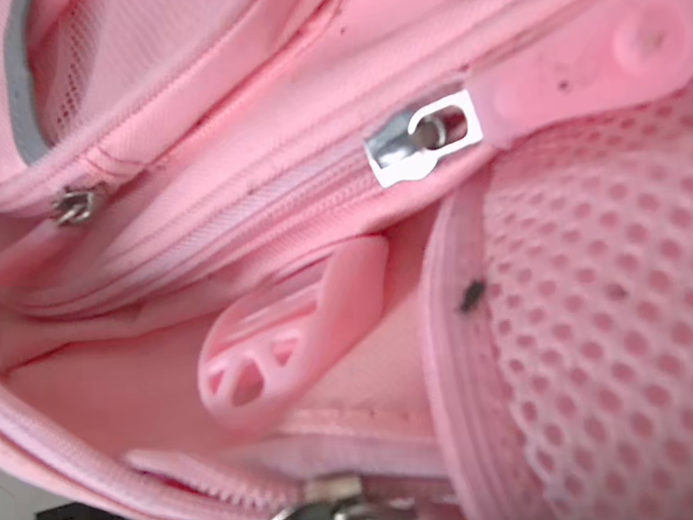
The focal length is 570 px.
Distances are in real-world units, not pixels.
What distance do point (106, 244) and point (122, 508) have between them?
6.2 cm

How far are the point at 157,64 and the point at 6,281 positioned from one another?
0.07 meters

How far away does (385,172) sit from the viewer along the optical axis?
10.1 centimetres

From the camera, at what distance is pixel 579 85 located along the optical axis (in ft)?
0.25

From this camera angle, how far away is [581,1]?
0.07m

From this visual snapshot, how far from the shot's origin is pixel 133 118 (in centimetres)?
13.0

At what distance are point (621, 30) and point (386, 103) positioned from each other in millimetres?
38

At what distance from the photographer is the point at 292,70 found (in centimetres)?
11.8

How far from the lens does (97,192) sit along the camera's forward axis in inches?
5.63

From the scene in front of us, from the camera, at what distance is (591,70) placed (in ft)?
0.24

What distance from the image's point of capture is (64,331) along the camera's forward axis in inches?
5.95

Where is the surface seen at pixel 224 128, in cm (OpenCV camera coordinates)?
(-2.5, -2.6, 12.4)

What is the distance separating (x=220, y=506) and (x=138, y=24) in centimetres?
10.3

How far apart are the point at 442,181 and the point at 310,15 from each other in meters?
0.05

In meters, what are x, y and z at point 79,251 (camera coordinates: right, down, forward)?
(-0.066, -0.002, 0.146)

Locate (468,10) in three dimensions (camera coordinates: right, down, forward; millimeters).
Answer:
(19, -35, 86)

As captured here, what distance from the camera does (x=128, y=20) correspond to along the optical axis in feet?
0.46
